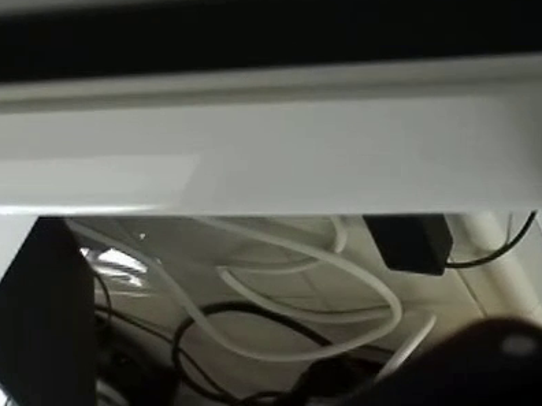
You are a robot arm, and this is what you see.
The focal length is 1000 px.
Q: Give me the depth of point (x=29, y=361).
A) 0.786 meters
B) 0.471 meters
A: A) 0.786 meters
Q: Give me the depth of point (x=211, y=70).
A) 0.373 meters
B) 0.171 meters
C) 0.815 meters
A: B) 0.171 meters
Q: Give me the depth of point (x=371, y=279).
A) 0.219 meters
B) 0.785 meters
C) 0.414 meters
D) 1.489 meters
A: B) 0.785 meters
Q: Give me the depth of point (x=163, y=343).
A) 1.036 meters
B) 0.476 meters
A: A) 1.036 meters
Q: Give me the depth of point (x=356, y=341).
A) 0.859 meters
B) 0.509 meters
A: A) 0.859 meters
